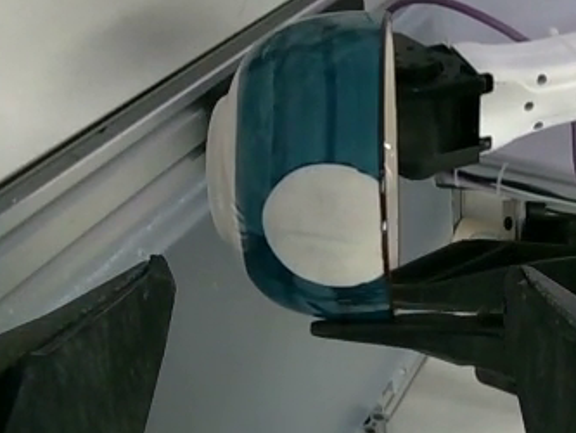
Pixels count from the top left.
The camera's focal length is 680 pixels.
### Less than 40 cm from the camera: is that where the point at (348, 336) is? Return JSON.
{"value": true}

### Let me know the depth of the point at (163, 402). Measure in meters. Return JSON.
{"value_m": 0.488}

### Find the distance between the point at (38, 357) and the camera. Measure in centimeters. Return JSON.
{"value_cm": 9.6}

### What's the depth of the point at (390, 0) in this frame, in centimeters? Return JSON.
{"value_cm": 62.3}

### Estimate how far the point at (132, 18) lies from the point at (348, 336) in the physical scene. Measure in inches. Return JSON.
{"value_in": 9.5}

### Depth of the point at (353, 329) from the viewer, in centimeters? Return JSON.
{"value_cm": 23.7}

